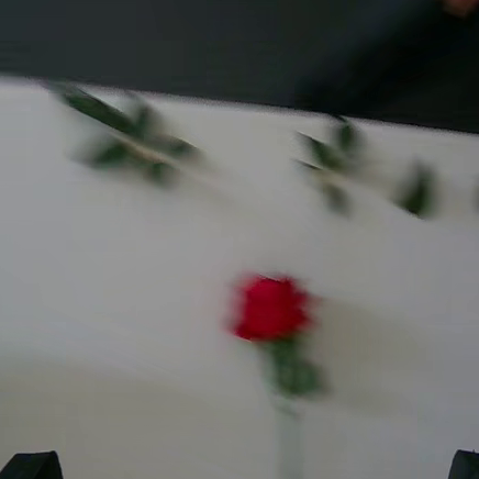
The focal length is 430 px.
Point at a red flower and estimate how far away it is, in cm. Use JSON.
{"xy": [262, 307], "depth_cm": 42.0}
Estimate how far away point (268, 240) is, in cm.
50.6
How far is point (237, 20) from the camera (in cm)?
153.9
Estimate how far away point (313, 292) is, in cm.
51.7
